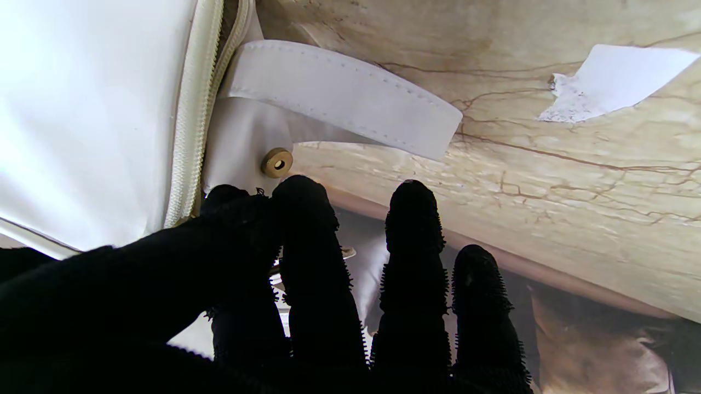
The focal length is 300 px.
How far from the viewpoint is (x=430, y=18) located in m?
0.103

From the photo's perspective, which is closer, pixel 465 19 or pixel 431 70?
pixel 465 19

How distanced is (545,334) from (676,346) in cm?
17.3

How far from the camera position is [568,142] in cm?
13.9

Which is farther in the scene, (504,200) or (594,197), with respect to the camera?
(504,200)

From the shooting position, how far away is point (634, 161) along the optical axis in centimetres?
13.2

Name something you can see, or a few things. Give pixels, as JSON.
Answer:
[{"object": "brass snap", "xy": [276, 162]}]

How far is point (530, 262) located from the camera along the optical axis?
48.0cm

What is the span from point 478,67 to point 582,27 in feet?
0.118

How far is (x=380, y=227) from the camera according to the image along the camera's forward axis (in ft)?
1.809

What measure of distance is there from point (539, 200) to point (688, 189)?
0.291ft

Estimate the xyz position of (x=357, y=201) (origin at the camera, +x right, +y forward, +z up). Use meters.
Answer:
(0.029, 0.568, 0.012)

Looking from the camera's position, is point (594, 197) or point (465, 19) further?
point (594, 197)

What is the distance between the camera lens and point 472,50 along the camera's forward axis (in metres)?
0.110

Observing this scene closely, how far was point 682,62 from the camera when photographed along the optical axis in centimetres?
8.1

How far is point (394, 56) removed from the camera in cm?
13.1

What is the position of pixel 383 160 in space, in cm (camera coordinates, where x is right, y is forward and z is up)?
(3.9, 28.1, 4.4)

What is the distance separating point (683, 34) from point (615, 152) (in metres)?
0.070
